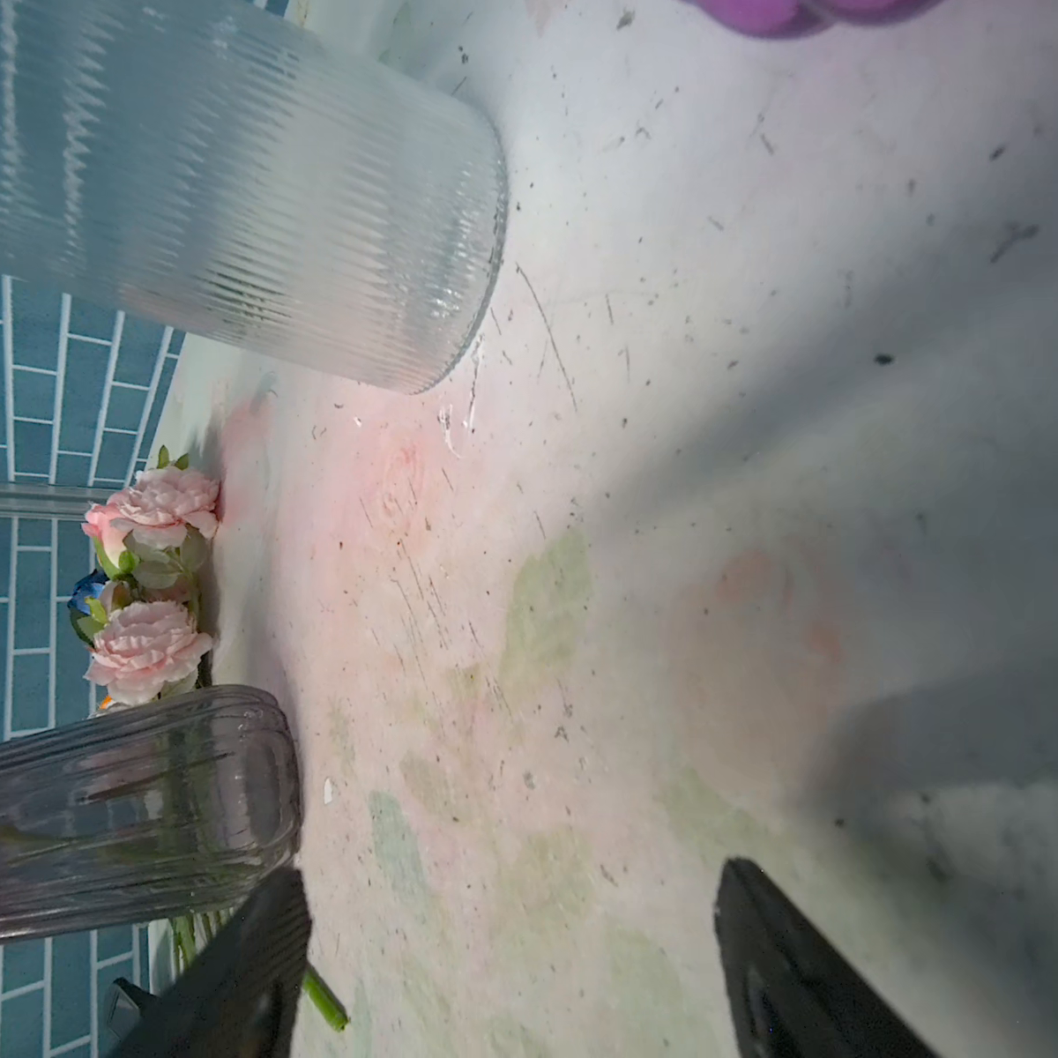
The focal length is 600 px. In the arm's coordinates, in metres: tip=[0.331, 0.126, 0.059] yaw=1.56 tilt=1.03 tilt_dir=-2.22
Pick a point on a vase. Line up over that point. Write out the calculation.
Vase: pixel (127, 817)
Where the gripper would land: (691, 816)
Offset right in the image ≈ -0.247 m
Offset up in the image ≈ -0.055 m
Image right, in the arm's axes = (cos(yaw), sin(yaw)) = (cos(1.56), sin(1.56)) = (0.011, 1.000)
Image up, in the arm's axes = (-sin(yaw), cos(yaw)) = (-1.000, 0.011)
Move = offset right * image right + offset up * image up = -0.247 * (0.011, 1.000) + (-0.055) * (-1.000, 0.011) = (0.052, -0.248) m
Target = tip + move = (0.331, 0.126) + (0.052, -0.248) = (0.383, -0.122) m
Length of the move = sqrt(0.052^2 + (-0.248)^2) = 0.253 m
Already lined up (within 0.02 m)? 0.253 >= 0.02, so no
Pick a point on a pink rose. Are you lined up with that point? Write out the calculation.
Pink rose: pixel (150, 512)
Where the gripper would land: (691, 816)
Offset right in the image ≈ -0.396 m
Offset up in the image ≈ 0.093 m
Image right, in the arm's axes = (cos(yaw), sin(yaw)) = (cos(1.56), sin(1.56)) = (0.011, 1.000)
Image up, in the arm's axes = (-sin(yaw), cos(yaw)) = (-1.000, 0.011)
Move = offset right * image right + offset up * image up = -0.396 * (0.011, 1.000) + 0.093 * (-1.000, 0.011) = (-0.097, -0.395) m
Target = tip + move = (0.331, 0.126) + (-0.097, -0.395) = (0.234, -0.269) m
Length of the move = sqrt((-0.097)^2 + (-0.395)^2) = 0.407 m
Lined up (within 0.02 m)? 0.407 >= 0.02, so no
